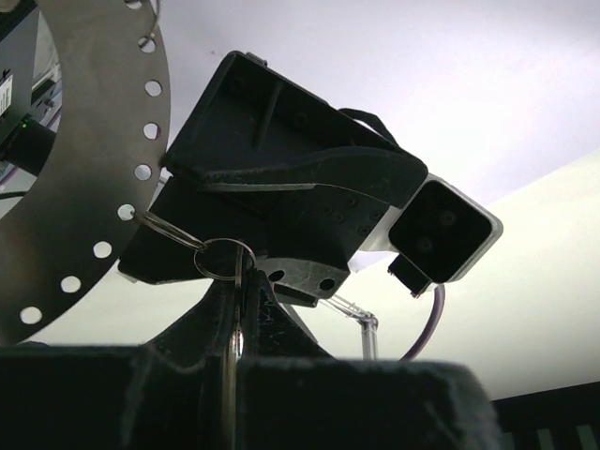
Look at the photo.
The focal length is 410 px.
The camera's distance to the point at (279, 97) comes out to seventeen centimetres.
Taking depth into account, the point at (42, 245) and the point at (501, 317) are one hundred thirty centimetres apart.
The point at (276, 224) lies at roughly twenty centimetres from the camera.
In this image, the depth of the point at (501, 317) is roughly one hundred twenty-one centimetres.
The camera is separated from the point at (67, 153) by twelve centimetres.
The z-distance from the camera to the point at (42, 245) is twelve centimetres.
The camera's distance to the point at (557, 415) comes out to one hundred sixty-one centimetres.
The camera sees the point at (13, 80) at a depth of thirty-four centimetres.
